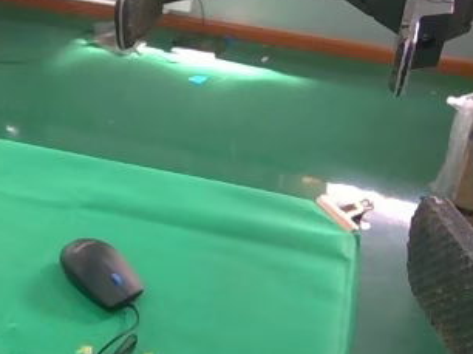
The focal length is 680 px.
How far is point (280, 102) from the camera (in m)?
2.418
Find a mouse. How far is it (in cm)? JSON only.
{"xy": [101, 272], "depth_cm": 70.1}
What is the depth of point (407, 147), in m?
2.208
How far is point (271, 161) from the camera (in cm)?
211.0
